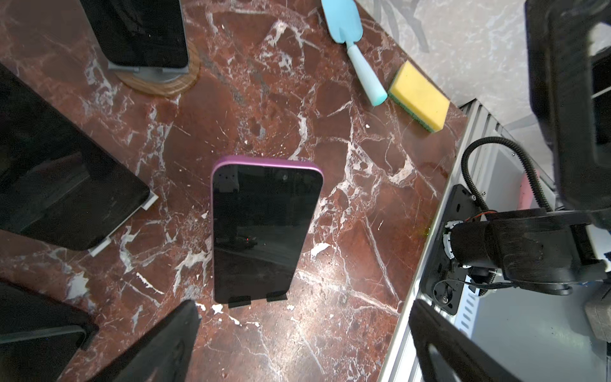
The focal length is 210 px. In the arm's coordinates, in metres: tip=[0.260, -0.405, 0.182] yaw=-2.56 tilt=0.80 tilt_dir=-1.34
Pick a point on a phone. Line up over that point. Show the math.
Phone: at (266, 193)
Going straight down, the gripper lands at: (261, 283)
Gap right in the image ≈ -0.011 m (as if seen from straight overhead; perspective puts the point's pixel right of the landing spot)
Gap up in the image ≈ 0.059 m
Image right, in the arm's axes = (cos(yaw), sin(yaw)) = (cos(-2.56), sin(-2.56)) = (-0.836, -0.549)
Image up, in the arm's axes = (-sin(yaw), cos(yaw)) = (0.549, -0.836)
Move = gap right × image right + gap up × image up = -0.011 × (-0.836, -0.549) + 0.059 × (0.549, -0.836) = (0.042, -0.043) m
Target = tip + move = (0.260, -0.405) + (0.042, -0.043) = (0.302, -0.448) m
Length of the move = √(0.042² + (-0.043)²) = 0.060 m
Lined up before moving (within 0.02 m)? 0.060 ≥ 0.02, so no
